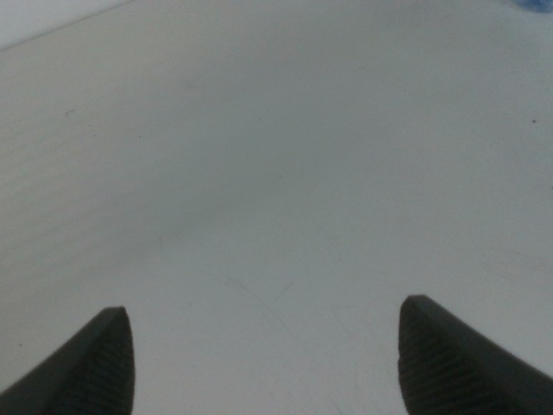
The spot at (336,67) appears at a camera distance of 20 inches.
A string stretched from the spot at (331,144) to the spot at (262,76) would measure 4 inches.
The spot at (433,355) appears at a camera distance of 4 inches.
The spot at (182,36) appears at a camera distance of 21 inches.
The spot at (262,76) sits 20 inches from the camera.
